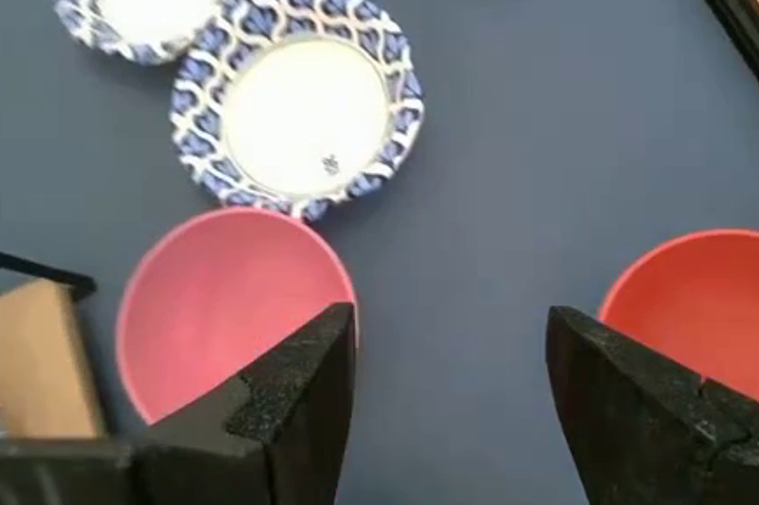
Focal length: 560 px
[INFO] L/R offset from the fingertips to the pink bowl @ (210, 308) (centimetres; use signs: + is right): -14
[INFO] sideways offset of the red bowl @ (752, 325) from fingertips (centimetres; positive means right): 21
[INFO] fingertip approach offset of the red bowl @ (752, 325) (centimetres): 20
